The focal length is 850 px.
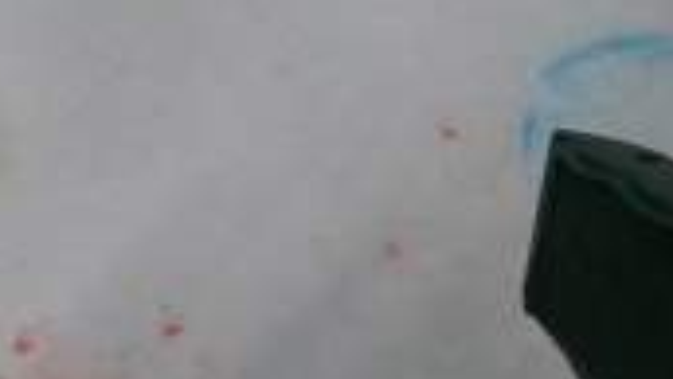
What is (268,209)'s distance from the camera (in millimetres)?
179

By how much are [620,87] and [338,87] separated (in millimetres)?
57

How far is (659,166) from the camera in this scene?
4.05 inches

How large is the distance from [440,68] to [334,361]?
7.0cm

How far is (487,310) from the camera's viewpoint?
0.161 m

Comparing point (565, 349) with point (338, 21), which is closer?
point (565, 349)

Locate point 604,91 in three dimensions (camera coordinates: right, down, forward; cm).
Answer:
(5.2, -1.9, 18.2)

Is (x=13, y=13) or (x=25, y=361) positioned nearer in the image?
(x=25, y=361)

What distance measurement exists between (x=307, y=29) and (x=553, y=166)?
0.106m

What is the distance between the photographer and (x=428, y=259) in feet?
0.550

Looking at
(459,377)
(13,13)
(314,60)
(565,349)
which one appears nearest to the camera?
(565,349)

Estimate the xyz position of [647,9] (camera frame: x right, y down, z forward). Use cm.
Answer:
(6.3, -3.7, 19.1)

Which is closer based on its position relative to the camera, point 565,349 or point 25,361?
point 565,349

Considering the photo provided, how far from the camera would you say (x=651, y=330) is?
3.66 inches

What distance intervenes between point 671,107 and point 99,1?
138 mm

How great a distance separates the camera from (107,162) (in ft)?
0.631

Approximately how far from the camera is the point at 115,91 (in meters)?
0.203

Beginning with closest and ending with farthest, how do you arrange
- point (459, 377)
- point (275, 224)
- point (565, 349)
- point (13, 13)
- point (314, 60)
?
point (565, 349) < point (459, 377) < point (275, 224) < point (314, 60) < point (13, 13)

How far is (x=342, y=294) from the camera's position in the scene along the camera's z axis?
0.166m

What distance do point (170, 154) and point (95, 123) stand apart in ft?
0.075

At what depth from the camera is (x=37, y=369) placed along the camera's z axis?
166 mm

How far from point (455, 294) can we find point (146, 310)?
0.201 feet

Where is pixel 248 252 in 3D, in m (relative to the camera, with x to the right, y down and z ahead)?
(-0.019, 0.013, 0.174)
